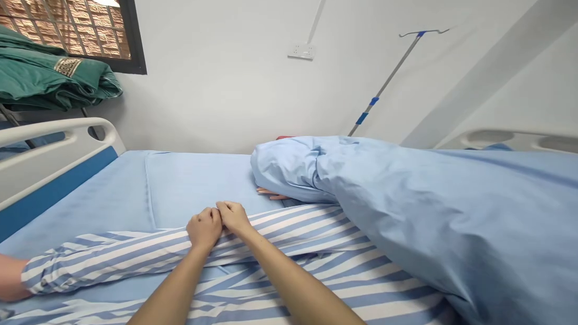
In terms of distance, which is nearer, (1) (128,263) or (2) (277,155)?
(1) (128,263)

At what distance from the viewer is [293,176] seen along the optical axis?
518mm

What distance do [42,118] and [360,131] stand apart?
206.0cm

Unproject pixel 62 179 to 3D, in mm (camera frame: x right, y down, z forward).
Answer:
(-713, 73, 324)

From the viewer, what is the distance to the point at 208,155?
2.746 ft

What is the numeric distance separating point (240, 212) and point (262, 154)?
1.028 ft

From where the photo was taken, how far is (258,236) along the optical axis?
30.9cm

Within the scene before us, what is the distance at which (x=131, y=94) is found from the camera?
833 millimetres

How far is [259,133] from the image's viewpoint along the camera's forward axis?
1.196 m

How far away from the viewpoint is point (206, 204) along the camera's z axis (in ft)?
1.655

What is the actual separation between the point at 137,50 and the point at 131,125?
2.059 feet

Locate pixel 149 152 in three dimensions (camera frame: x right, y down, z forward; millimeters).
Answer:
(-735, -72, 697)

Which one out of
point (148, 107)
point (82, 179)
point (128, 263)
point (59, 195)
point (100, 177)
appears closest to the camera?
point (128, 263)

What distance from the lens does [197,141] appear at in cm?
107.5

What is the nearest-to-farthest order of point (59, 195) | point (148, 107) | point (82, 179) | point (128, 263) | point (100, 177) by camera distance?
point (128, 263), point (59, 195), point (82, 179), point (100, 177), point (148, 107)

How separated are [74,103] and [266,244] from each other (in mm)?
1367

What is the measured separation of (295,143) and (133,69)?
1201mm

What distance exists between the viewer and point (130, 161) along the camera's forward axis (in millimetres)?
587

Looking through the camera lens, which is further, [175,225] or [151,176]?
[151,176]

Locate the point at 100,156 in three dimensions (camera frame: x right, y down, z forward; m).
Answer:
(-0.795, -0.037, 0.489)

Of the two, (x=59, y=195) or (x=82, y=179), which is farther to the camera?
(x=82, y=179)

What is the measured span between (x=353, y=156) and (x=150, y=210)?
61.9cm

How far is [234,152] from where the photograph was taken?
118.0 cm
